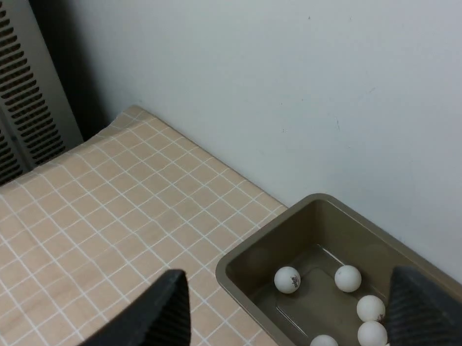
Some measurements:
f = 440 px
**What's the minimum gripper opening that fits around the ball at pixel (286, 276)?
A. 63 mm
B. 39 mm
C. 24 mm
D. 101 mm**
B

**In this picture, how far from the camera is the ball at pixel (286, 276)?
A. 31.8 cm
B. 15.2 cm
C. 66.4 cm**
C

